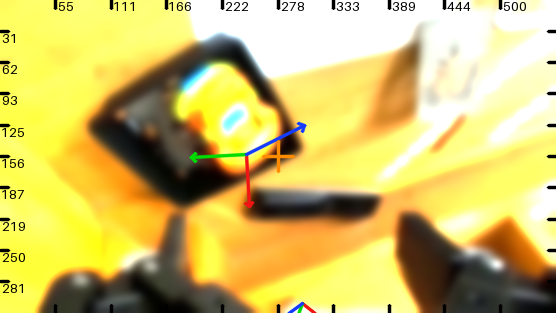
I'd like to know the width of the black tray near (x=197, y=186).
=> 17.1 centimetres
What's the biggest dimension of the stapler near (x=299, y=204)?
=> 19.5 centimetres
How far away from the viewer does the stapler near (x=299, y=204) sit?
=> 55.5 centimetres
